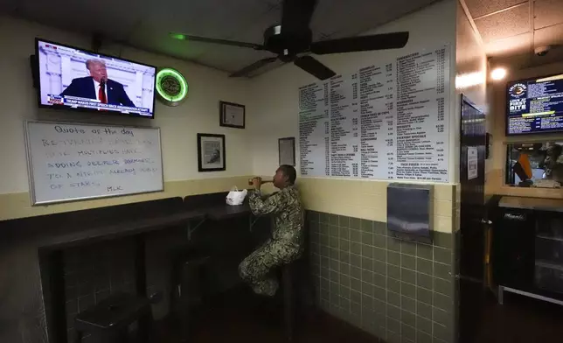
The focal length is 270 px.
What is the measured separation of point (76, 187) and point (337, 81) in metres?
2.19

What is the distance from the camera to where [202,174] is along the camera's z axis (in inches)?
108

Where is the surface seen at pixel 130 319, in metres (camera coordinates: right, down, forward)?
(-0.89, 0.88, 1.59)

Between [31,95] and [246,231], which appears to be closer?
[31,95]

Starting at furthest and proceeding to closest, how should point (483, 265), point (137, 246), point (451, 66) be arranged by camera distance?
point (483, 265), point (137, 246), point (451, 66)

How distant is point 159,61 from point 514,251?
12.7ft

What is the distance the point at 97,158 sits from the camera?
2.04 meters

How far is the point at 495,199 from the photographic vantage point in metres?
3.02

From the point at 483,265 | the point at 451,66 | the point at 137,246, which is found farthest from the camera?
the point at 483,265

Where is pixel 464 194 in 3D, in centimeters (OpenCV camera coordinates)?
(133, 17, 195)

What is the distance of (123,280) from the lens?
2215mm

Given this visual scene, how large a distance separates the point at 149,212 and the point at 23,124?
39.6 inches

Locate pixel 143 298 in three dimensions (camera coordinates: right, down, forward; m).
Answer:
(-0.91, 0.84, 1.78)

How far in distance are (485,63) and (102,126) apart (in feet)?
11.7

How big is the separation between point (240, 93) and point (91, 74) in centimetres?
151

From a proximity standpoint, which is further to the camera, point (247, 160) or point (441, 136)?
point (247, 160)

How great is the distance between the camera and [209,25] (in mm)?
1985

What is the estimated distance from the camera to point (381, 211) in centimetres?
208

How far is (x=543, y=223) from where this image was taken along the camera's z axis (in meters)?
2.65

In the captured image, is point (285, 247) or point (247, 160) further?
point (247, 160)

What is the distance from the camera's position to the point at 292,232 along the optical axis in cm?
222

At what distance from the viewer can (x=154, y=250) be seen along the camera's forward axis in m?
2.39

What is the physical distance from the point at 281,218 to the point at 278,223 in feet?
0.22
